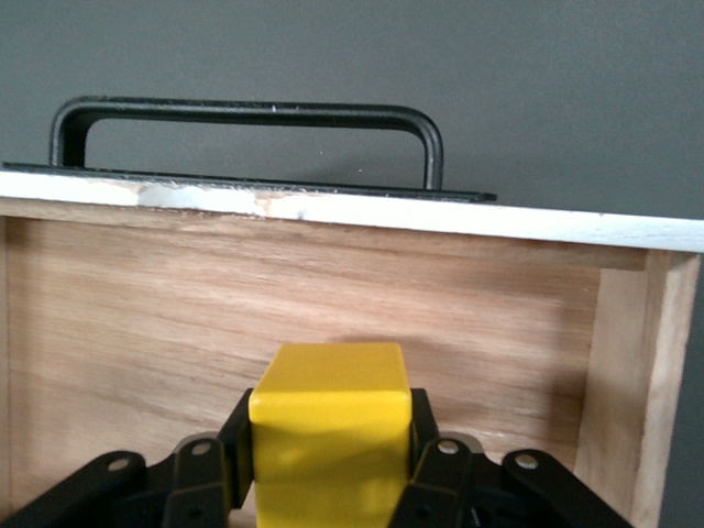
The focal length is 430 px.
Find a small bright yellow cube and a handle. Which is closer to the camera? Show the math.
Small bright yellow cube: pixel (328, 404), depth ≈ 12.3 cm
Handle: pixel (77, 116), depth ≈ 17.4 cm
Comparison: 12.3 < 17.4
Answer: small bright yellow cube
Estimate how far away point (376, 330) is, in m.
0.197
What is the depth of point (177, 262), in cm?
20.9
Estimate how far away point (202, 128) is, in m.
0.310
